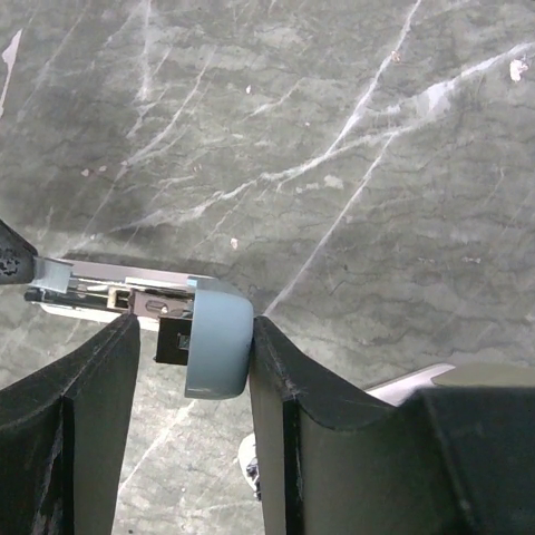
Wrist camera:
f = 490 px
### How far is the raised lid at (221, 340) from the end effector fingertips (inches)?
Distance is 1.1 in.

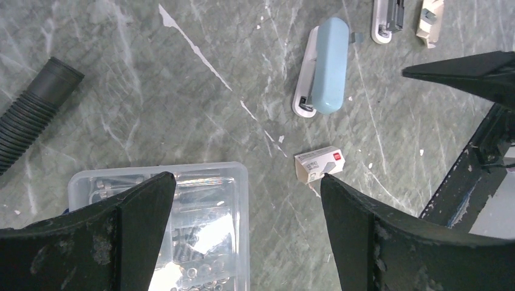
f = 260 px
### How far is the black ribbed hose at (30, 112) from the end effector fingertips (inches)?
Distance is 6.4 in.

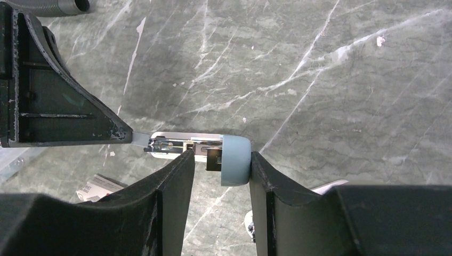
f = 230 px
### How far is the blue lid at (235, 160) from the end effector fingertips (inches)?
Distance is 0.4 in.

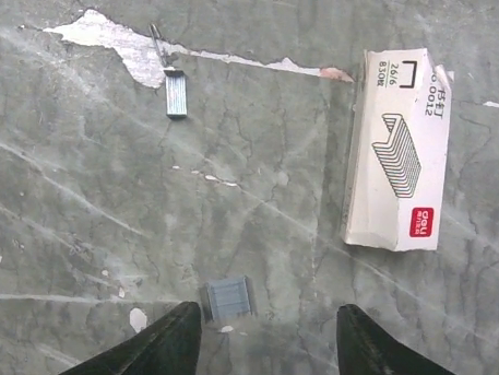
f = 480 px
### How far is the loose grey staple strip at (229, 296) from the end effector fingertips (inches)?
Distance is 0.6 in.

